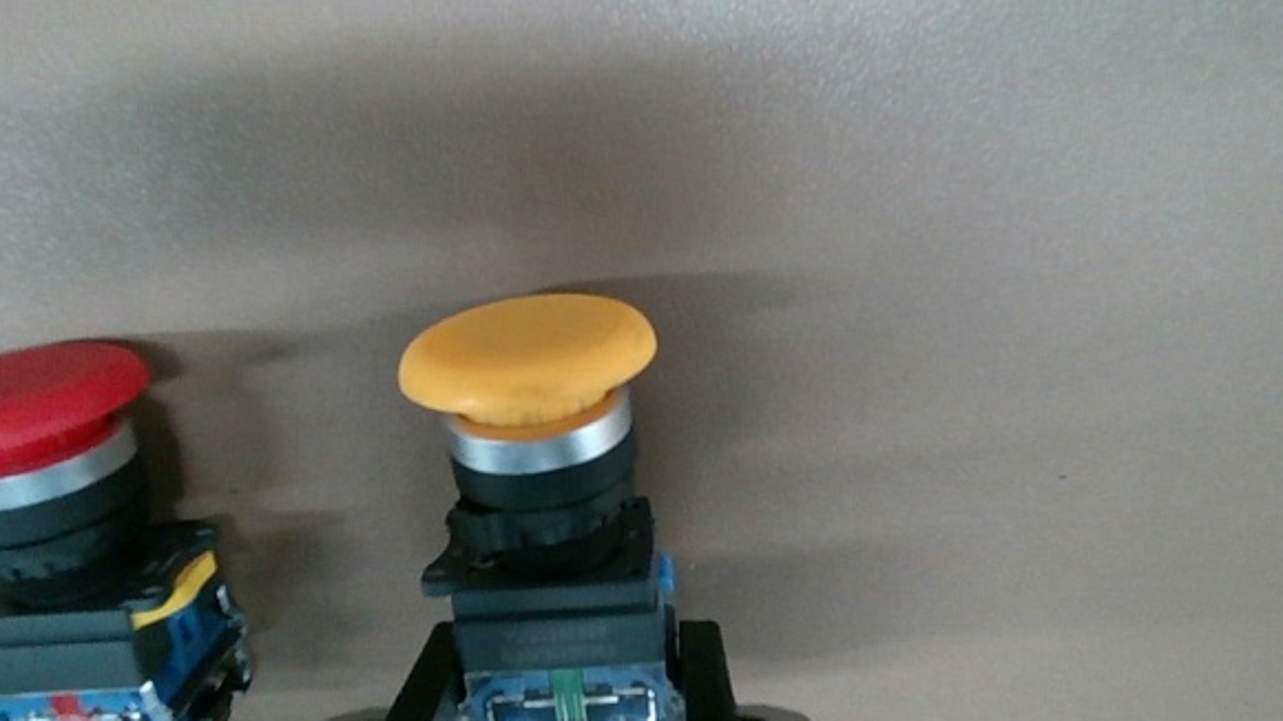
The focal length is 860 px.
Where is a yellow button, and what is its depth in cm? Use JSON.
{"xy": [525, 361], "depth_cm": 13.0}
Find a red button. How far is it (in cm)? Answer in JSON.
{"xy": [14, 412], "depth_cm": 13.3}
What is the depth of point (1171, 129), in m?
0.14
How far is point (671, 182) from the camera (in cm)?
14.8
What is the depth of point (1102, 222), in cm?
14.9
